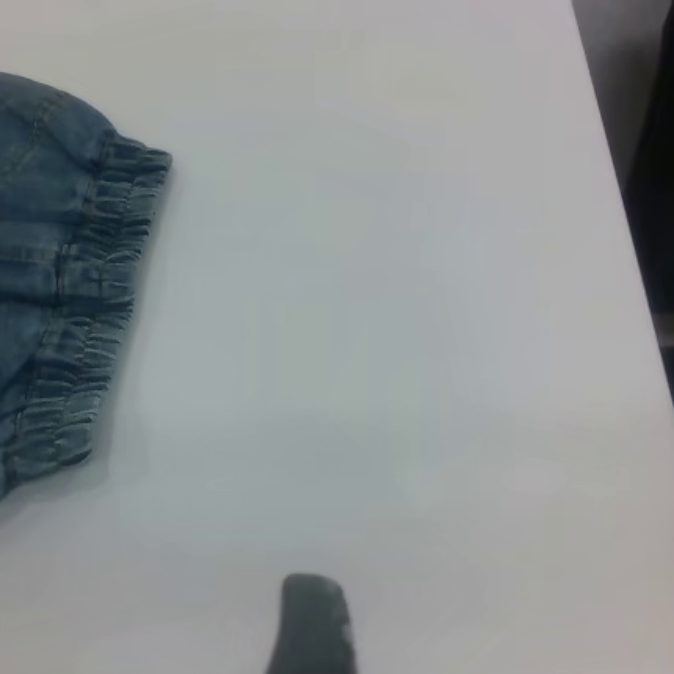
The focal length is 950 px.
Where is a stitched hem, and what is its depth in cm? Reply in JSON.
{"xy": [83, 336], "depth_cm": 49.3}
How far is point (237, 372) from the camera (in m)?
0.481
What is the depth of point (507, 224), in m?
0.514
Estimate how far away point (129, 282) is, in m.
0.508
